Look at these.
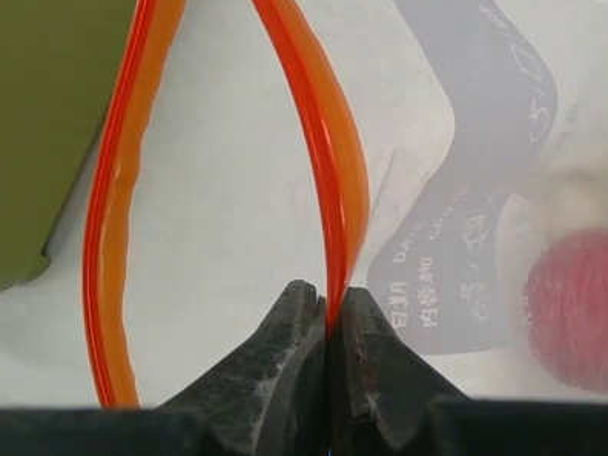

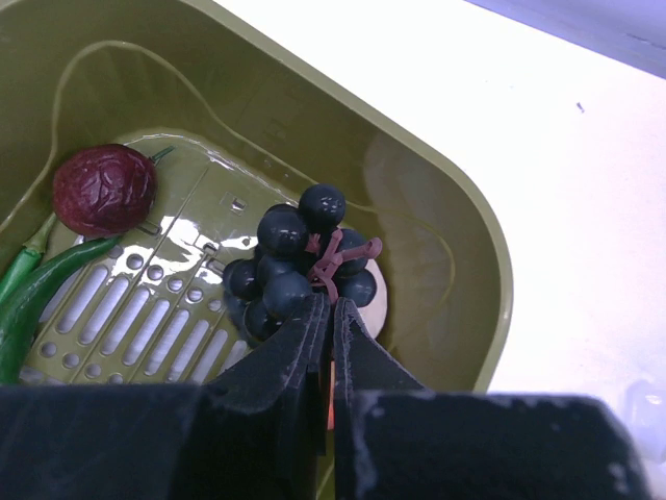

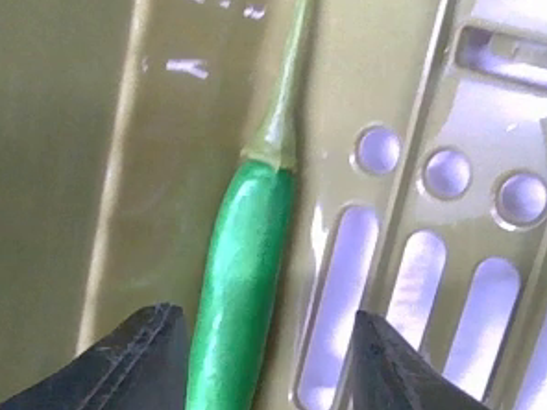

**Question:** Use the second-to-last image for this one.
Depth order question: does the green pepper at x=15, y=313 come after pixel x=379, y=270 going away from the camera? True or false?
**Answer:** false

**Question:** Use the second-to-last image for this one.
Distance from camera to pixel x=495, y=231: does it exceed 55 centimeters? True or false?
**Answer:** false

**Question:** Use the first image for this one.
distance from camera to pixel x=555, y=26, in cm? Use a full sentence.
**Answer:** The camera sees pixel x=555, y=26 at a depth of 34.8 centimeters.

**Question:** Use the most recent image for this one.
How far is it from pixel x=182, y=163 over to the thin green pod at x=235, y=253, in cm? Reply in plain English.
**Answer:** Straight-line distance, pixel x=182, y=163 to the thin green pod at x=235, y=253: 2.5 centimeters.

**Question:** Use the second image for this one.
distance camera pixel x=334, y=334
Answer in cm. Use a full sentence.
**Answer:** From where the picture was taken, pixel x=334, y=334 is about 11.0 centimeters away.

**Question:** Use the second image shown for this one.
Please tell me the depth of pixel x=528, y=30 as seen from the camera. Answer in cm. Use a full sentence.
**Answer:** The z-distance from the camera to pixel x=528, y=30 is 46.6 centimeters.

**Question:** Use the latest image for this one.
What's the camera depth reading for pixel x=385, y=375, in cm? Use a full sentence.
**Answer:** The distance between the lens and pixel x=385, y=375 is 10.4 centimeters.

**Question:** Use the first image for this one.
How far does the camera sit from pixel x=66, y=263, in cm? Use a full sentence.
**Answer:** The distance from the camera to pixel x=66, y=263 is 53.2 centimeters.

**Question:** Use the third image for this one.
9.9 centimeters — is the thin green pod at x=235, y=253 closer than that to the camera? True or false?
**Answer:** false

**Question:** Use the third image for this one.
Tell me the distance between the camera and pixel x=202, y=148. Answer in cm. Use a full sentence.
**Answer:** The depth of pixel x=202, y=148 is 19.2 centimeters.

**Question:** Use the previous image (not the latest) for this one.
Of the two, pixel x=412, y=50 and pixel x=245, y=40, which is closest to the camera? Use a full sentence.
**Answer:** Looking at pixel x=412, y=50 and pixel x=245, y=40, what sits nearer the lens is pixel x=245, y=40.

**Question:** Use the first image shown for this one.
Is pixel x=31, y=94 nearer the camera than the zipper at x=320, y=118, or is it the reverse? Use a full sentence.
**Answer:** Weighing pixel x=31, y=94 against the zipper at x=320, y=118 for camera distance, the nearer is the zipper at x=320, y=118.

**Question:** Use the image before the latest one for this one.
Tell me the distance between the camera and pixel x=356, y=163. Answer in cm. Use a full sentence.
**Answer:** In camera coordinates, pixel x=356, y=163 has a depth of 26.9 centimeters.

